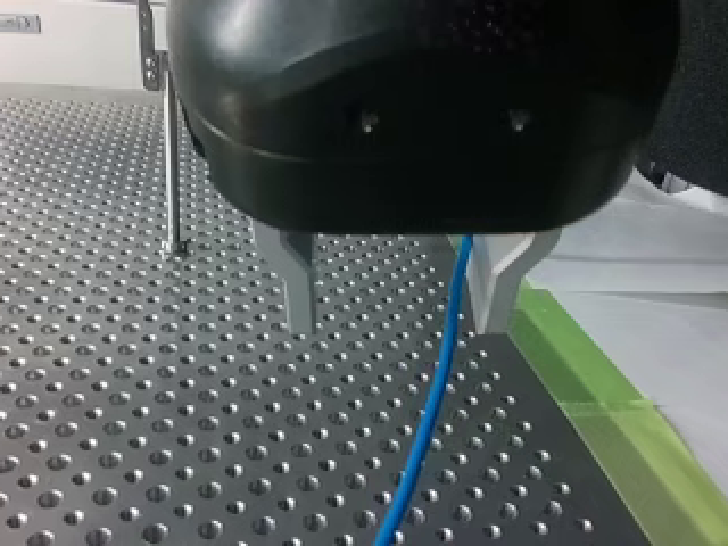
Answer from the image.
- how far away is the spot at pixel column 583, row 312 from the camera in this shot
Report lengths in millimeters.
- 444 mm
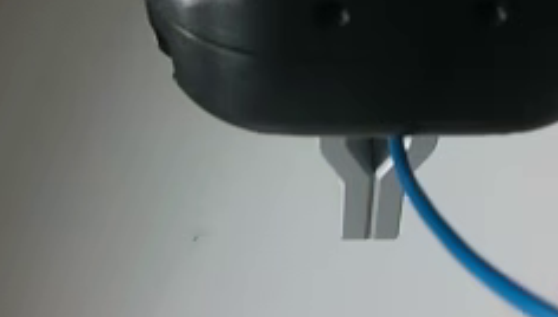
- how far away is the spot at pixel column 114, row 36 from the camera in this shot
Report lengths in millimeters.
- 1751 mm
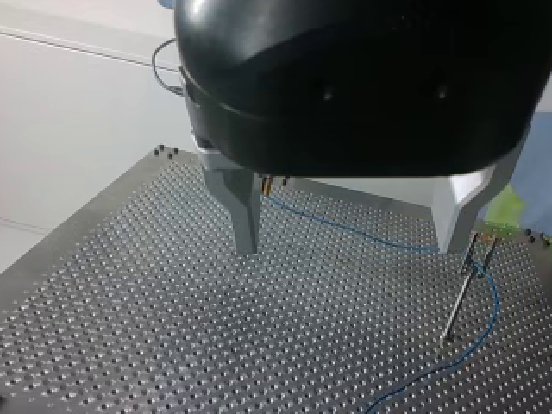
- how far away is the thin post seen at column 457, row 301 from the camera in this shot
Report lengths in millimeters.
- 681 mm
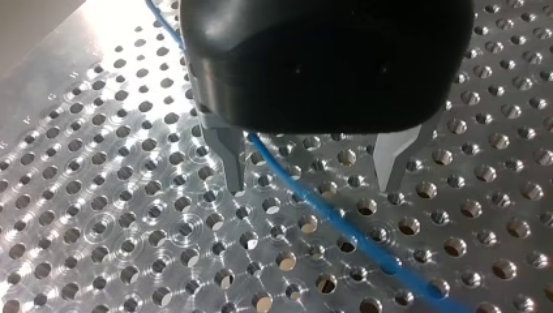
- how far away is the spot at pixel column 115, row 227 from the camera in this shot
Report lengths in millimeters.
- 197 mm
